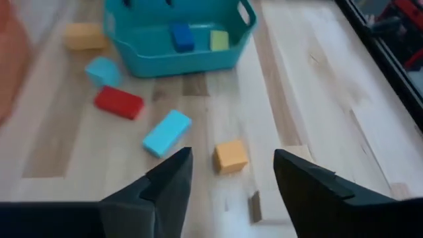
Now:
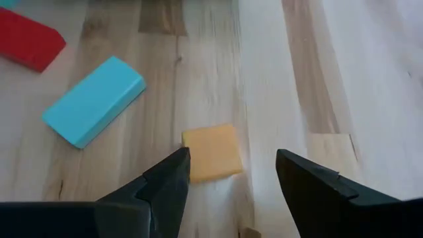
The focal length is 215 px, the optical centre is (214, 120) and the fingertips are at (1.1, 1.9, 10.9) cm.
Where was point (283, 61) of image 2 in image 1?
[266, 105]
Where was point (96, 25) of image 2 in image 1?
[159, 93]
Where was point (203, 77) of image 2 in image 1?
[221, 118]
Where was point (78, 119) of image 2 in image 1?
[161, 142]
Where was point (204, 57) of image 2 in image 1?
[220, 107]
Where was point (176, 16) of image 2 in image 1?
[202, 85]
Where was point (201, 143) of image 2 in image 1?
[225, 150]
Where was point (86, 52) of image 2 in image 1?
[155, 108]
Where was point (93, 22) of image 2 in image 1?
[157, 92]
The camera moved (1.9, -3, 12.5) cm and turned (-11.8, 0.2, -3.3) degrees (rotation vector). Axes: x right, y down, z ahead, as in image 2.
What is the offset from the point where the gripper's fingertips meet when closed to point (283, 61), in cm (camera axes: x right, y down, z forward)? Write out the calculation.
In image 1: (266, 105)
Lens distortion: small, but the point shifts too little to triangulate reliably
Depth ≈ 18.5 cm
Right of the camera = (x - centre x) × depth / focal length = (283 - 214) × 18.5 / 215 = 5.9 cm
Down from the camera = (y - centre y) × depth / focal length = (61 - 120) × 18.5 / 215 = -5.1 cm
Offset = (right, down, depth) - fingertips = (5.9, -5.1, 18.5) - (1.1, 1.9, 10.9) = (4.8, -7.0, 7.6) cm
Between the fingers? no
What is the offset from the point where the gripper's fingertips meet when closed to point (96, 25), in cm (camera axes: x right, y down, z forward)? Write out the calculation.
In image 1: (159, 93)
Lens distortion: small
Without the rotation = (159, 93) rotated by (11.8, -0.2, 3.3) degrees = (158, 43)
Disparity in x = 158 - 96 = 62 px
Pixels from centre = 158 - 214 = -56 px
Depth = (focal length × move right - pixels from centre × move ahead) / disparity = (215 × 1.9 - (-56) × 12.5) / 62 = (408.5 - (-700)) / 62 = 1108.5 / 62 = 17.9 cm
Right of the camera ≈ -10.0 cm
Down from the camera ≈ -8.0 cm
Offset = (right, down, depth) - fingertips = (-10.0, -8.0, 17.9) - (1.1, 1.9, 10.9) = (-11.1, -9.9, 7.0) cm
Between the fingers? no
